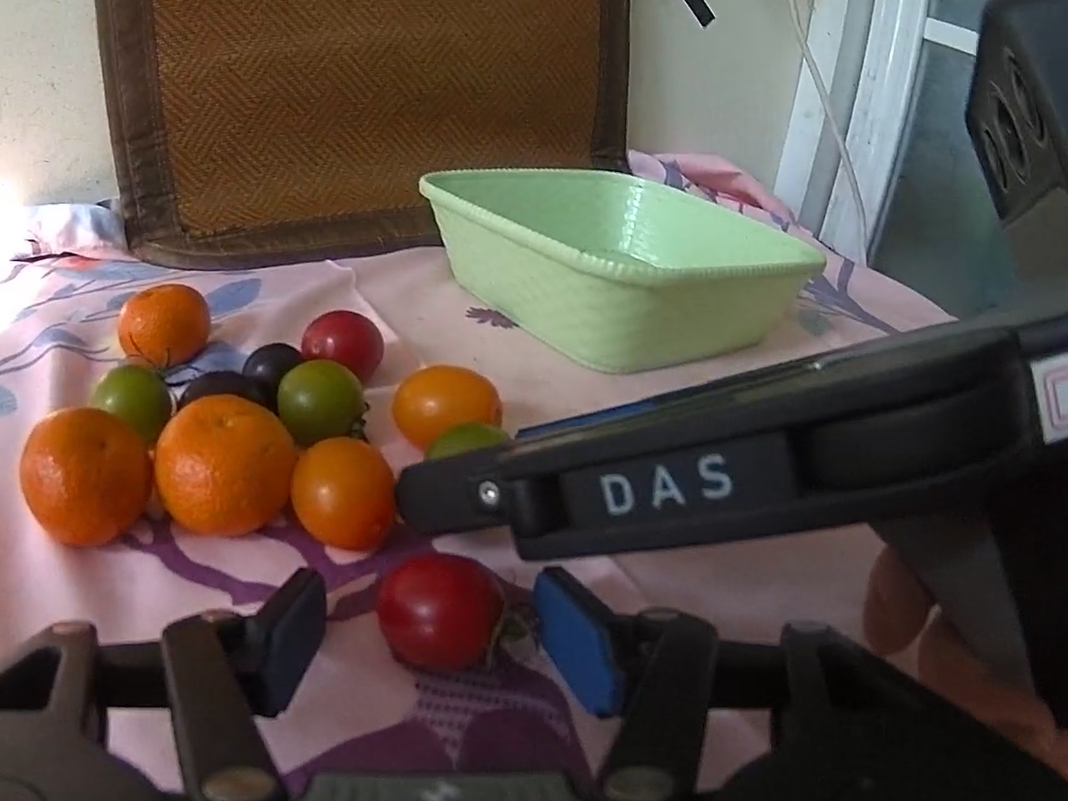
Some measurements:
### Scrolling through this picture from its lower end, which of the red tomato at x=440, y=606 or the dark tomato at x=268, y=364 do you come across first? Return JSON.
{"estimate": "the red tomato"}

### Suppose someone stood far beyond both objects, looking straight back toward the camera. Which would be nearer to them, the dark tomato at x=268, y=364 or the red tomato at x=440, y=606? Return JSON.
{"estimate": "the dark tomato"}

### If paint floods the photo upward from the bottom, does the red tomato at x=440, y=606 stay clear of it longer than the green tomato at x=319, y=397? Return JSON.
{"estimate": "no"}

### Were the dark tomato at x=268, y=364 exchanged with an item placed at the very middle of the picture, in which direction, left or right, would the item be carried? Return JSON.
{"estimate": "left"}

